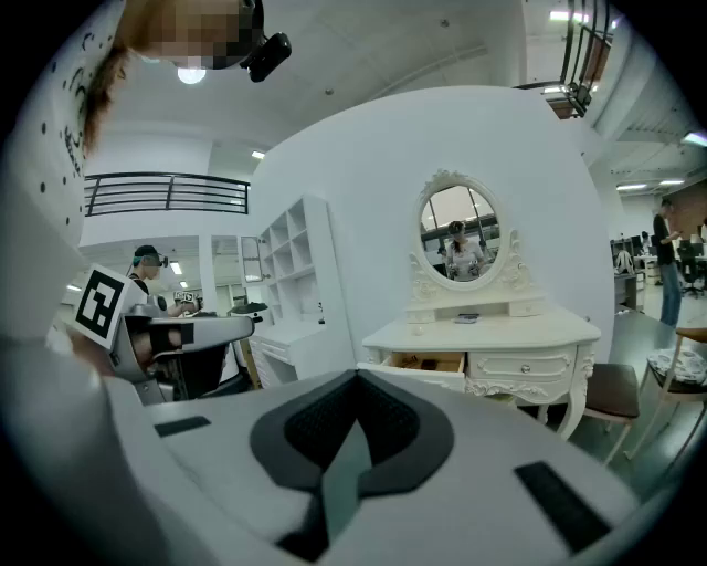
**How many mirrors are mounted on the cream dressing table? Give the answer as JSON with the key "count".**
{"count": 1}

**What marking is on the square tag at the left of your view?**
It has a blocky black-and-white pattern, like a fiducial marker, with a white border.

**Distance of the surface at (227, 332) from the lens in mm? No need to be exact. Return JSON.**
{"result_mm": 145}

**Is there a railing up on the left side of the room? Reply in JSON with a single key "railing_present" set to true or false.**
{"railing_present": true}

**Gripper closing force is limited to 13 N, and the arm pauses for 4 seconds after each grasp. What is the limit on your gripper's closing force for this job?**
The closing force is limited to 13 N.

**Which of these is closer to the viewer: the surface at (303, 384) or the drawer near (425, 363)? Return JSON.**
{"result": "surface at (303, 384)"}

